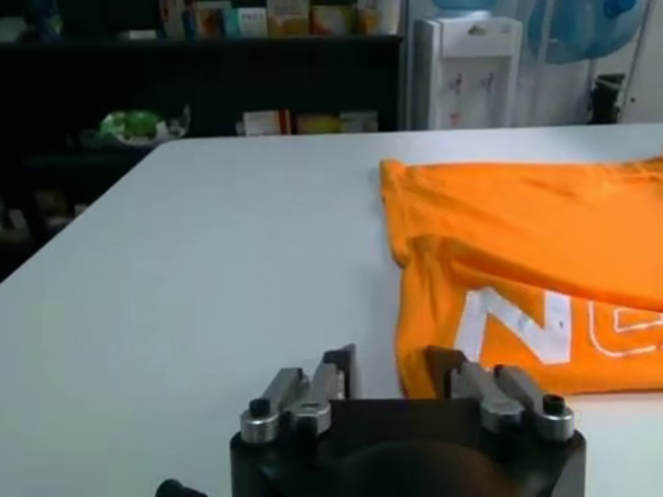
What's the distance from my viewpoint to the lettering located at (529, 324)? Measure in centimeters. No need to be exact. 25
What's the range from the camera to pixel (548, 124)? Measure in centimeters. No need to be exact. 186
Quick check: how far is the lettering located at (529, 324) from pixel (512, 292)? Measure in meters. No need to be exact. 0.03
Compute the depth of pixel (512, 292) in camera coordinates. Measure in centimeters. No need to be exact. 27
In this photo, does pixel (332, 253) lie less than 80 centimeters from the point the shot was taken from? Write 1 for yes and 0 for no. 1
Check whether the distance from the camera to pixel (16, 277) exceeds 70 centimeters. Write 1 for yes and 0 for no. 0
